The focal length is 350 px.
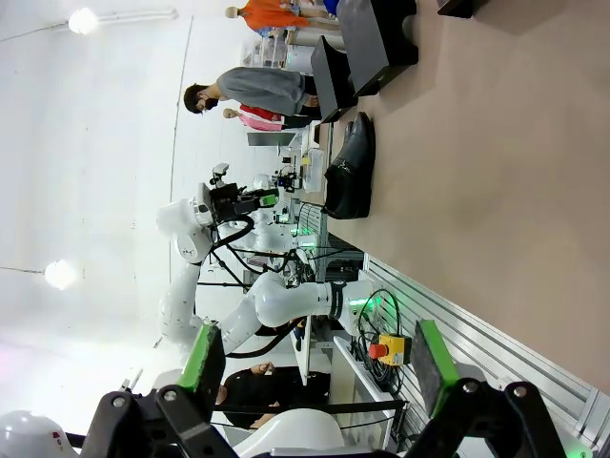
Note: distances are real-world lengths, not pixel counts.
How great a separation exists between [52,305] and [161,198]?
255.5cm

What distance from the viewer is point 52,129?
4326mm

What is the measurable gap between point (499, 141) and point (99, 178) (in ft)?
18.163

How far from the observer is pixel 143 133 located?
4845 mm

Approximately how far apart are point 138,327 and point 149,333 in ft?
0.838

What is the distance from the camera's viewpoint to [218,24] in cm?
504.2

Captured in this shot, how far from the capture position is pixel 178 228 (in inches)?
34.70

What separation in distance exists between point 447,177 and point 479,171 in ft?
0.269

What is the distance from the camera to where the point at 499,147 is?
0.360 meters

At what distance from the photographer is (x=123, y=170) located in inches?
187.24

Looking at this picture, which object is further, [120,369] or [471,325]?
[120,369]

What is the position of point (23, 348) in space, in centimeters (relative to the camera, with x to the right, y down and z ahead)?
(-373.3, 148.6, 327.1)

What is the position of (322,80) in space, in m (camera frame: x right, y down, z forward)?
(0.053, -0.496, 1.026)

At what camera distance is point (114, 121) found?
15.343 feet

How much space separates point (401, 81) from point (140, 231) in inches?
197.82

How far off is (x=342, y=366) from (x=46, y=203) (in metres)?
5.354

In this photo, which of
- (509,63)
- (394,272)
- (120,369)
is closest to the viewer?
(509,63)

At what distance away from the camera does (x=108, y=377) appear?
10.740 feet

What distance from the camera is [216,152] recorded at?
203.88 inches

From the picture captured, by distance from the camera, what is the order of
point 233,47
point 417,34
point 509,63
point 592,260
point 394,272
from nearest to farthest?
point 592,260, point 509,63, point 417,34, point 394,272, point 233,47

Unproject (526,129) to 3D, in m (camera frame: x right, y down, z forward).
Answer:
(0.242, -0.117, 0.312)

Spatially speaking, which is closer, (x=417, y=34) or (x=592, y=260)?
(x=592, y=260)

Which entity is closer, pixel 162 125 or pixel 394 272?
pixel 394 272
